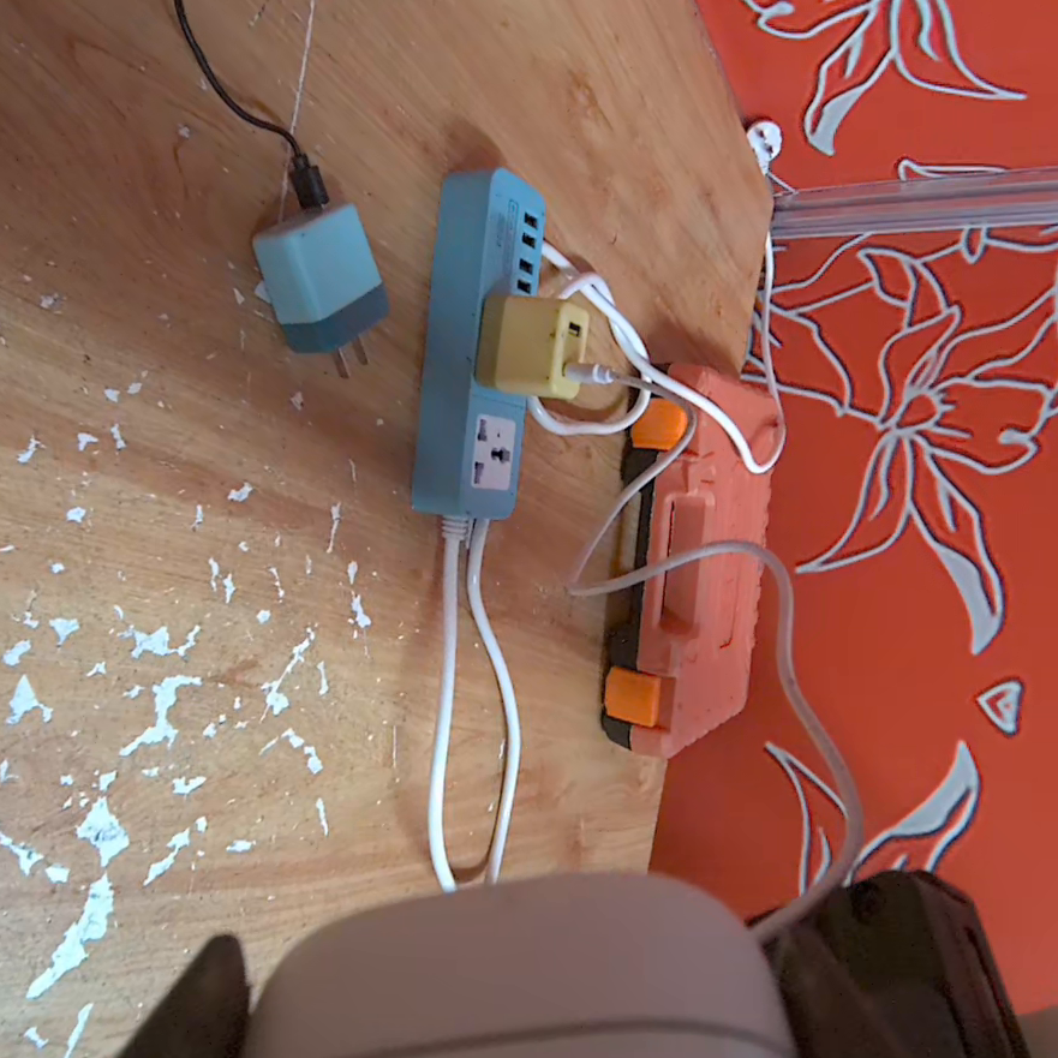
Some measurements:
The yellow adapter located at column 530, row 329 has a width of 4.9 cm.
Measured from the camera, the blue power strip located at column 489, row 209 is 38.5 cm away.
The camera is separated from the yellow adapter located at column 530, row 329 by 36.8 cm.
